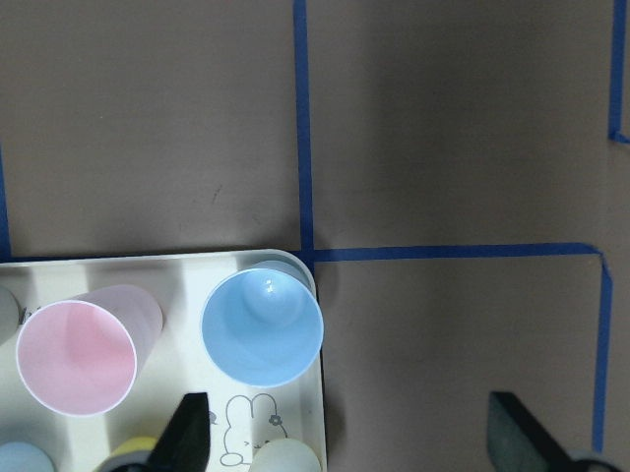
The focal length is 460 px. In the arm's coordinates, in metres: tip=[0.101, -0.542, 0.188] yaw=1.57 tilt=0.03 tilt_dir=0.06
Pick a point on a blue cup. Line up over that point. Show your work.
Blue cup: pixel (261, 320)
Spot straight below the gripper: (333, 279)
Offset right in the picture ≈ -0.056 m
Offset up in the picture ≈ -0.029 m
Picture right, in the arm's axes = (cos(yaw), sin(yaw)) = (cos(1.57), sin(1.57)) = (0.001, 1.000)
Picture up, in the arm's axes = (-sin(yaw), cos(yaw)) = (-1.000, 0.001)
Move = offset right × picture right + offset up × picture up = -0.056 × (0.001, 1.000) + (-0.029) × (-1.000, 0.001) = (0.029, -0.056) m
Goal = tip + move = (0.101, -0.542) + (0.029, -0.056) = (0.130, -0.598) m
Distance to move = √(0.029² + (-0.056)²) = 0.063 m
Lined up to begin with (within 0.02 m)? 0.063 ≥ 0.02, so no
